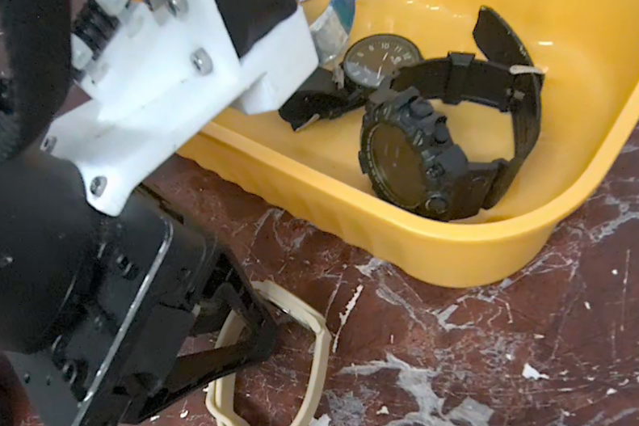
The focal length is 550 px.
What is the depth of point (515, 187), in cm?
25.1
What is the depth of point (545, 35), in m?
0.27
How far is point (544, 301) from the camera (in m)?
0.23
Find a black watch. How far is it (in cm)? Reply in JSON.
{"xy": [418, 166], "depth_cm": 22.3}
